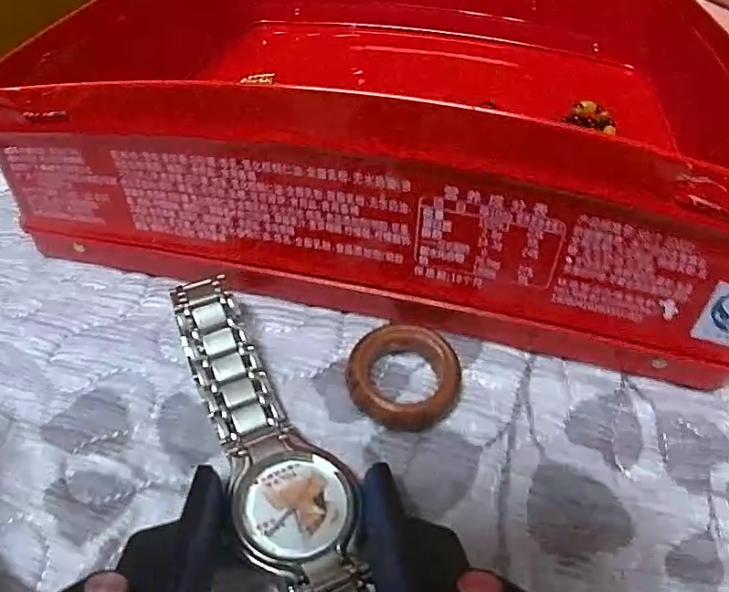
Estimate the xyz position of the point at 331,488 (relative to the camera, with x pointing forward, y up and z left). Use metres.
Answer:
(0.115, -0.041, 0.007)

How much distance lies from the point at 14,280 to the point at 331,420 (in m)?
0.124

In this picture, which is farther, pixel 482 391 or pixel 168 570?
pixel 482 391

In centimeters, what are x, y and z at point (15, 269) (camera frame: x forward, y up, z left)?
(17.3, 1.2, 12.4)

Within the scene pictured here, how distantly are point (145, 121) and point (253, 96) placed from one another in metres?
0.031

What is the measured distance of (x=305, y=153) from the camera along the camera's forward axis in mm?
121

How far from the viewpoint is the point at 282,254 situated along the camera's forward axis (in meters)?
0.146

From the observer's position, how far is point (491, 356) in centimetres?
14.8

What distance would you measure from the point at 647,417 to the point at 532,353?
1.47 inches

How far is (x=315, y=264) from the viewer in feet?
0.481

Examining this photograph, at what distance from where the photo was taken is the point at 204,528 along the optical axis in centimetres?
9.2

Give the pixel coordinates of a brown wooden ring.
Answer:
(404, 379)

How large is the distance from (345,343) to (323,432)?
28mm

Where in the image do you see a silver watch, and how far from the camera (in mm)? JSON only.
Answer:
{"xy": [292, 507], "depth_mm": 112}

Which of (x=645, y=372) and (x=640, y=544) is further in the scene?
(x=645, y=372)

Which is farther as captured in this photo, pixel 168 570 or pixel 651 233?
pixel 651 233

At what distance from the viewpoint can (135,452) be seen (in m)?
0.127

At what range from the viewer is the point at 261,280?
15.6 cm

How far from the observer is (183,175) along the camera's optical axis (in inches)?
5.29

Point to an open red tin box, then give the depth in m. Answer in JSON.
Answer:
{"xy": [384, 224], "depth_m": 0.131}
